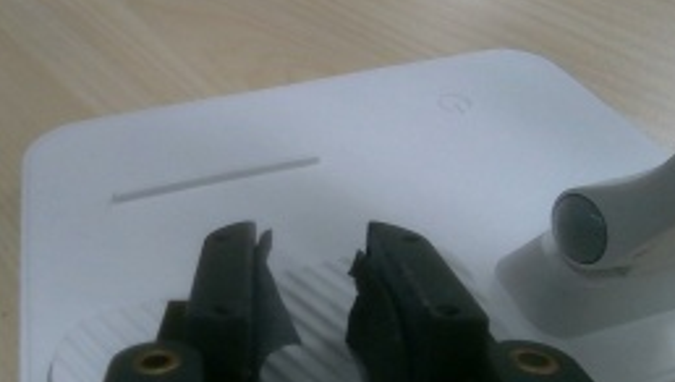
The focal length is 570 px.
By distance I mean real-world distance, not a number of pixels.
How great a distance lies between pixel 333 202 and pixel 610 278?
0.209 feet

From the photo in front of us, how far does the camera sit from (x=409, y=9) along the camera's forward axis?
25.7 cm

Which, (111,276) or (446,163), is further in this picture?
(446,163)

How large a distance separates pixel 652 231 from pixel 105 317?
3.73 inches

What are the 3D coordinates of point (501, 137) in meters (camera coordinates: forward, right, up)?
(0.174, 0.046, 0.015)

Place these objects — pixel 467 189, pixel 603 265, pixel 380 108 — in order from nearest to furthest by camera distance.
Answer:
pixel 603 265, pixel 467 189, pixel 380 108

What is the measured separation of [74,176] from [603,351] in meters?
0.134

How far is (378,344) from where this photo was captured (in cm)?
8.8

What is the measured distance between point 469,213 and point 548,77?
0.074 metres

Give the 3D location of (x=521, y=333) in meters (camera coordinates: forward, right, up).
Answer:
(0.120, 0.037, -0.029)

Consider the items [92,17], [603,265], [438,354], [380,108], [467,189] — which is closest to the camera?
[438,354]

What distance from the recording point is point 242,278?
82 millimetres

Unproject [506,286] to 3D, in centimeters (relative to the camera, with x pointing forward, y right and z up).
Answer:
(13.0, 3.7, -2.1)

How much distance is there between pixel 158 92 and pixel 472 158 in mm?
110

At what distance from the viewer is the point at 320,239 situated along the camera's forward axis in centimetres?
12.9

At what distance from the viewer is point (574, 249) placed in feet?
0.388

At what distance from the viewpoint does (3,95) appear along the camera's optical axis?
0.192 metres

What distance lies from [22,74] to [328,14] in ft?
0.412

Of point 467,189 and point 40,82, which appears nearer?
point 467,189

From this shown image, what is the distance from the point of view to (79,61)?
21.0 cm

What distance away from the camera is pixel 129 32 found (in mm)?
227

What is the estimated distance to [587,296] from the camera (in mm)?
122
